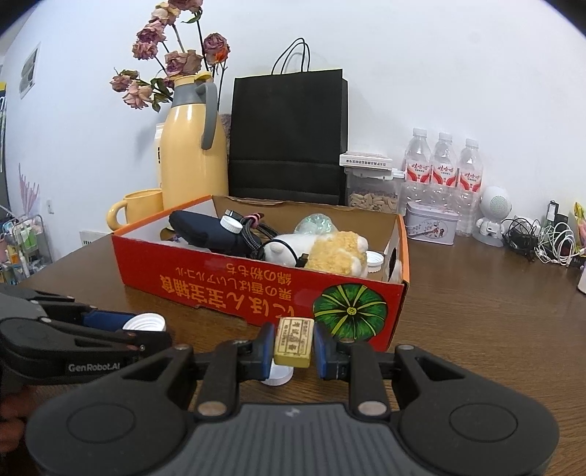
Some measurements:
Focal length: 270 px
Input: Is it the case that the spot at pixel <312, 298> is closer to the camera than the spot at pixel <132, 209>? Write 1 for yes and 0 for no.
Output: 1
Input: Does the spot at pixel <418, 323> or the spot at pixel <167, 98> sit farther from the camera? Tell me briefly.
Output: The spot at pixel <167, 98>, I'd say.
Input: What's the depth to the spot at pixel <466, 69>? Tell me briefly.
Output: It's about 417 millimetres away.
Input: What is the distance between the spot at pixel <167, 98> and the spot at pixel <364, 158>, measured point to point? Tell me briefly.
Output: 487 millimetres
Input: depth from camera for the spot at pixel <502, 240>
Tell me briefly.
Output: Looks like 512 millimetres.
Input: How far off is the spot at pixel <364, 158> from whoever took this picture? Tell me briefly.
Output: Estimated at 453 millimetres.
